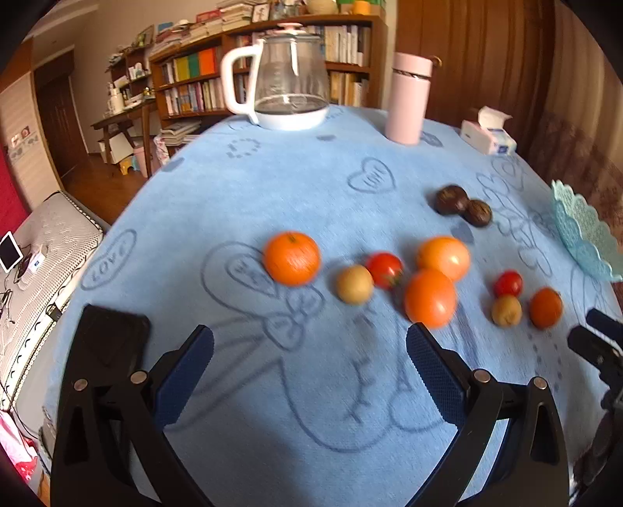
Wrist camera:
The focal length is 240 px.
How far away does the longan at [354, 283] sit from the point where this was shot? About 0.151 m
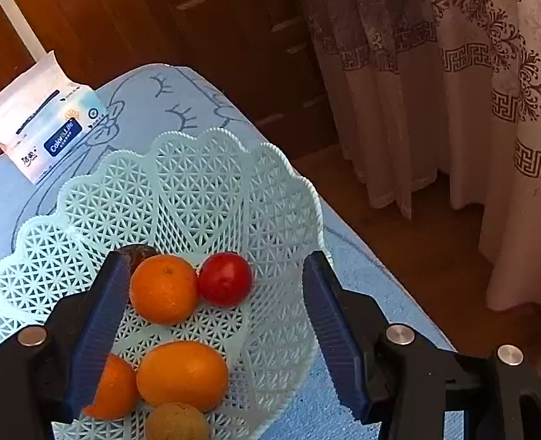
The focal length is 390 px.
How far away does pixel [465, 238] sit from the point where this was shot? About 0.904 m
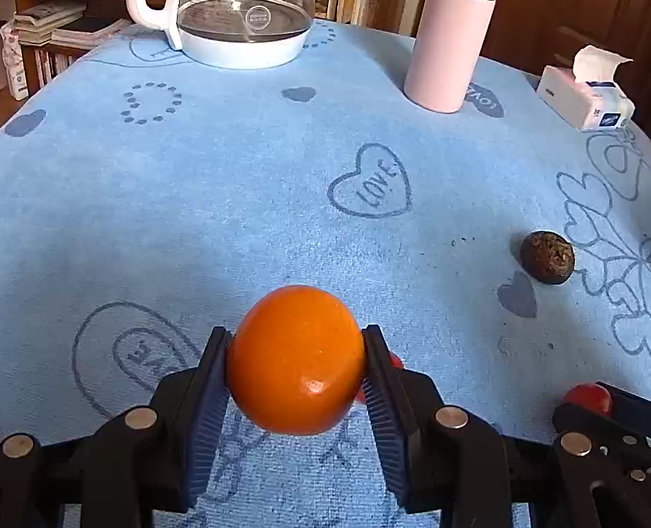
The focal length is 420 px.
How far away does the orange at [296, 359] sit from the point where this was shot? About 0.100 m
